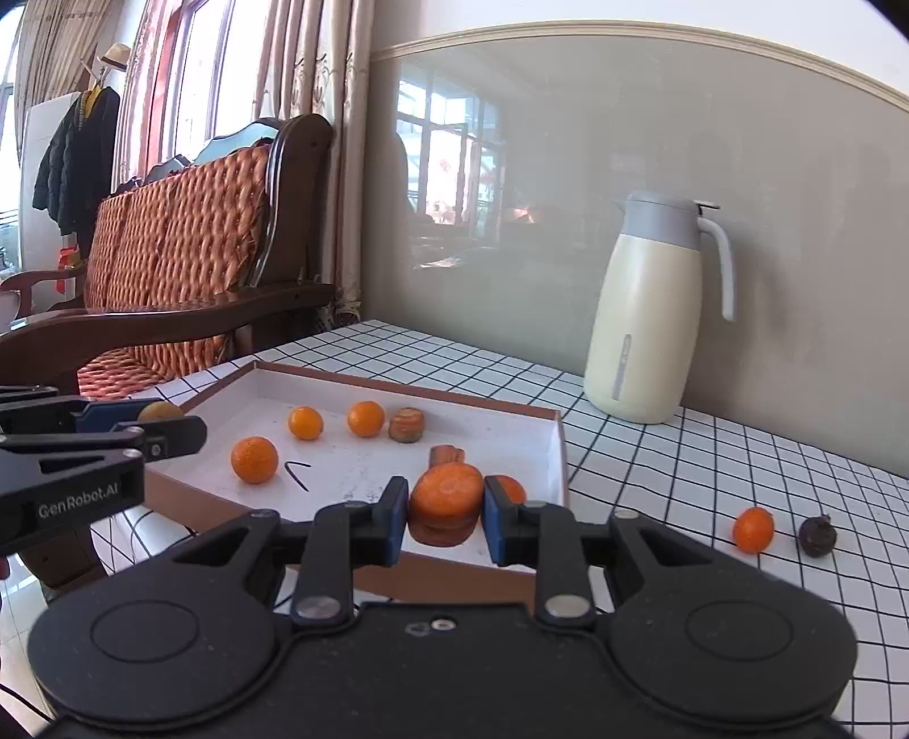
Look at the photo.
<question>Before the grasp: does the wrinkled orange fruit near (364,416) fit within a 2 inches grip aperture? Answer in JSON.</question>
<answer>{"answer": true}</answer>
